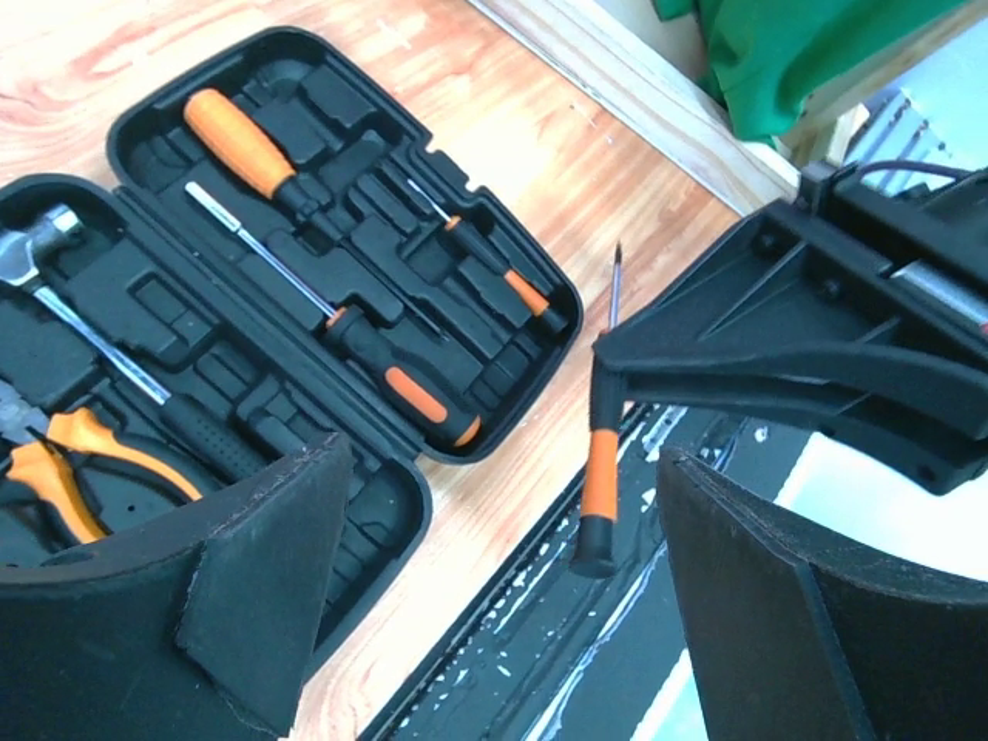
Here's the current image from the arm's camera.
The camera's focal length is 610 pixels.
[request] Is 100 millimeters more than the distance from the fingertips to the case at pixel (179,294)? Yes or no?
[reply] No.
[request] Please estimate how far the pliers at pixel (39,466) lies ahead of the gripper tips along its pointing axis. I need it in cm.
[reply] Roughly 4.9 centimeters.
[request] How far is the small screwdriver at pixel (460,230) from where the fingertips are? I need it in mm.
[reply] approx 238 millimeters
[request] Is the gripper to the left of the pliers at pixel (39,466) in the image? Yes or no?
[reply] No.
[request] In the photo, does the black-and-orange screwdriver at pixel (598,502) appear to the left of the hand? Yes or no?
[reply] No.
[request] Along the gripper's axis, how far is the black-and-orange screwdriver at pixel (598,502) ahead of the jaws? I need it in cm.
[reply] Approximately 1.1 centimeters.
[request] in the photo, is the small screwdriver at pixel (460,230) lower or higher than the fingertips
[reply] Higher.
